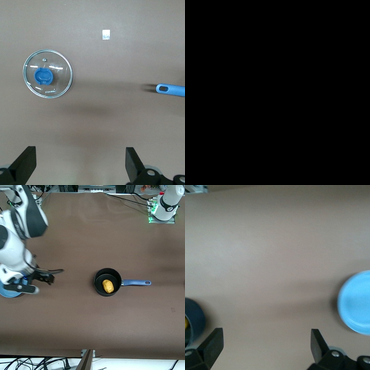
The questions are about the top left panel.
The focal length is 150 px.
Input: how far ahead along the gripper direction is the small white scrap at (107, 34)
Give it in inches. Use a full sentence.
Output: In the pointing direction, the distance still to close between the jaws and the small white scrap at (107, 34) is 14.2 in.
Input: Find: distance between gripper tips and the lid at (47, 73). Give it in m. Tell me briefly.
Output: The lid at (47, 73) sits 0.373 m from the gripper's fingertips.
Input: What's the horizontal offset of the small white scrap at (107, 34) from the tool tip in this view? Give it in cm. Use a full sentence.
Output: The horizontal offset in the image from the tool tip to the small white scrap at (107, 34) is 6.2 cm right.
